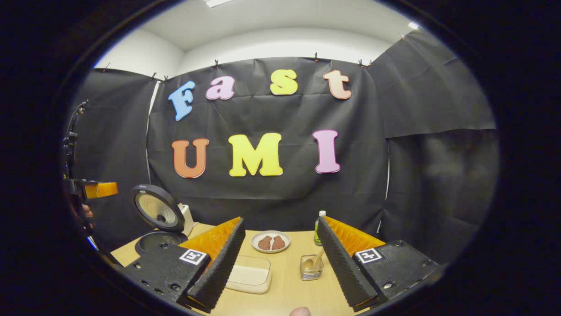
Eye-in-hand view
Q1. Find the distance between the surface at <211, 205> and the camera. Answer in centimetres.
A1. Somewhere near 92.4 cm.

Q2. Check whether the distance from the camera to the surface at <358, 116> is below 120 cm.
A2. Yes

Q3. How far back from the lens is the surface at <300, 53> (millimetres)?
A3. 1001 mm, roughly.

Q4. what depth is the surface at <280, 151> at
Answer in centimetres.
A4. 96.3 cm, roughly.

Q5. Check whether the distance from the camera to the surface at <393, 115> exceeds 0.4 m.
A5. Yes

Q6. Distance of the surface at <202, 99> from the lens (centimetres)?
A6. About 91.4 cm.

